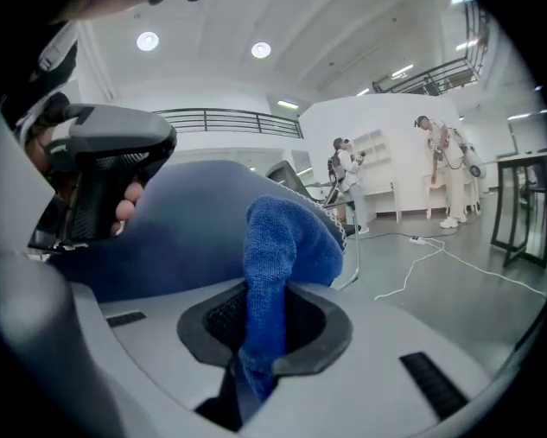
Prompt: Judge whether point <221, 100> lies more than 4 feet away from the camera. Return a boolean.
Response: true

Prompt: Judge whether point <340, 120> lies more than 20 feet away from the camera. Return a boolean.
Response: false

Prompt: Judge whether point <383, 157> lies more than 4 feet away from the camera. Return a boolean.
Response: true

